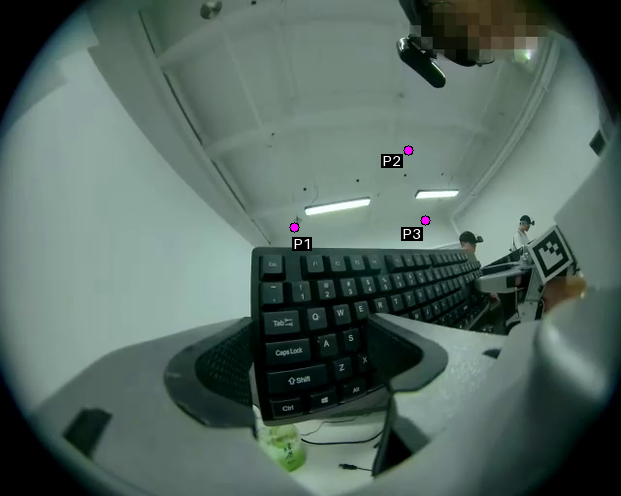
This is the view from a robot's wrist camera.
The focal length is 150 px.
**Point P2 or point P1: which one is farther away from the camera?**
Point P1

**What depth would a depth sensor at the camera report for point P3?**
About 359 centimetres

